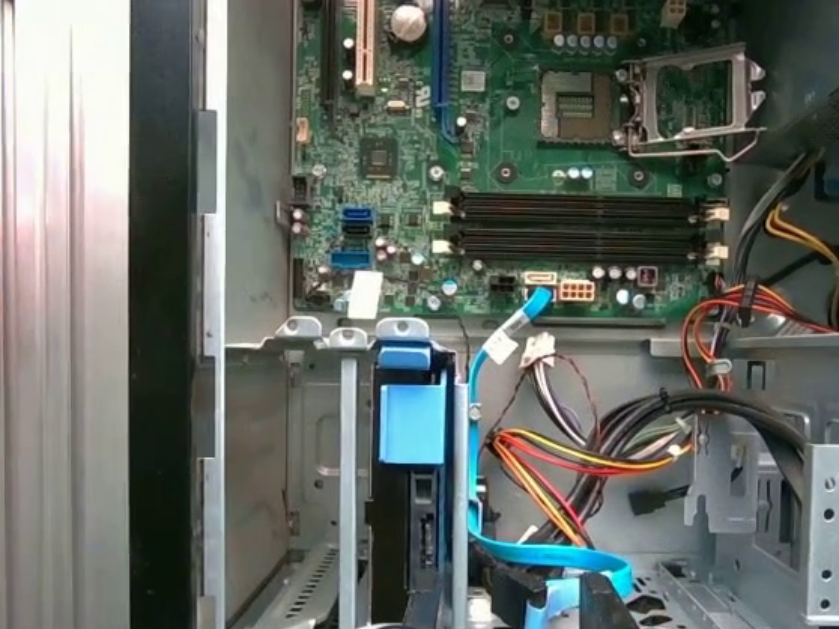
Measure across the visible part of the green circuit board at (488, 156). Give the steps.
Physical size ≈ 23.8 cm
Opposite edges: (293, 153), (720, 161)
Size in pixels = √((720 − 293)² + (161 − 153)²) = 427 px
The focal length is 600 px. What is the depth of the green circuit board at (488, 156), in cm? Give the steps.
Distance = focal length × physical size / size in pixels = 600 × 23.8 / 427 = 33.4 cm
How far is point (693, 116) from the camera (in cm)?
32.5
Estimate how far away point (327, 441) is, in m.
0.35
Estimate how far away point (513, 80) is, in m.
0.33
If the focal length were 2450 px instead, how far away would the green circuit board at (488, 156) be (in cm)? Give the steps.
Distance = focal length × physical size / size in pixels = 2450 × 23.8 / 427 = 136.6 cm
